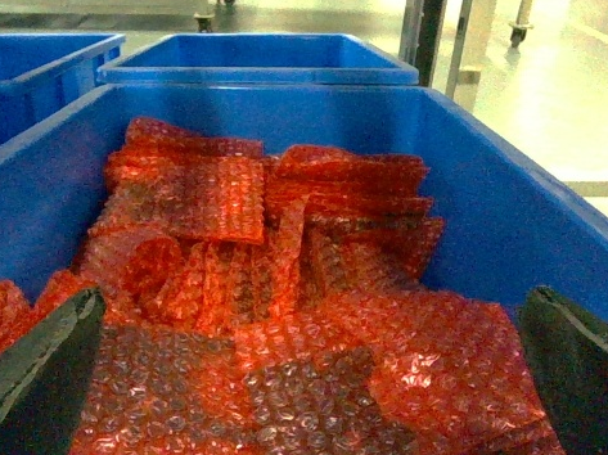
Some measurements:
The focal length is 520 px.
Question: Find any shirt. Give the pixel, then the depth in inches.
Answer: I can't see the shirt here.

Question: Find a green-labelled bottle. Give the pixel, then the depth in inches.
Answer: This photo doesn't show any green-labelled bottle.

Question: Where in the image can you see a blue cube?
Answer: I don't see the blue cube anywhere in the frame.

